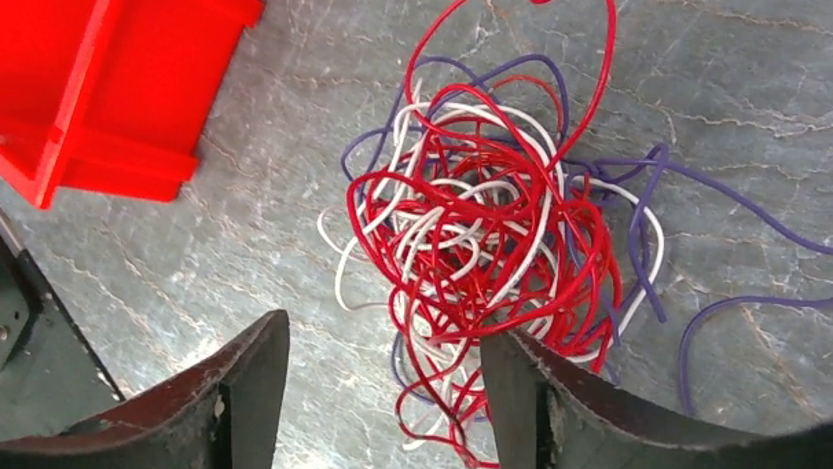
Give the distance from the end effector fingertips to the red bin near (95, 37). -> The distance separating the red bin from the fingertips is 18.1 centimeters.
